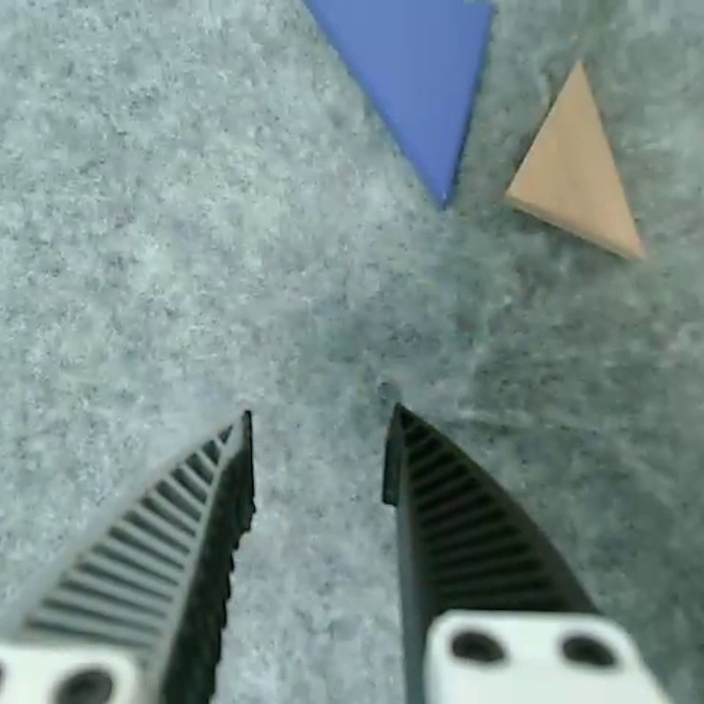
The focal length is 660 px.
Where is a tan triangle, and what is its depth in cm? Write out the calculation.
Pixel: (580, 167)
Opposite edges: (505, 194), (613, 158)
Apparent size = sqrt((613 - 505)^2 + (194 - 158)^2) = 114 px
Real size ≈ 2.4 cm
Depth = focal length * real size / apparent size = 660 * 2.4 / 114 = 13.9 cm
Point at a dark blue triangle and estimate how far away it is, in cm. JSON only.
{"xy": [418, 60], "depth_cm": 14.8}
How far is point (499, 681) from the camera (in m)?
0.069
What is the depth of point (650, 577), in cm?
14.7
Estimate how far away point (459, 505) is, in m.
0.102
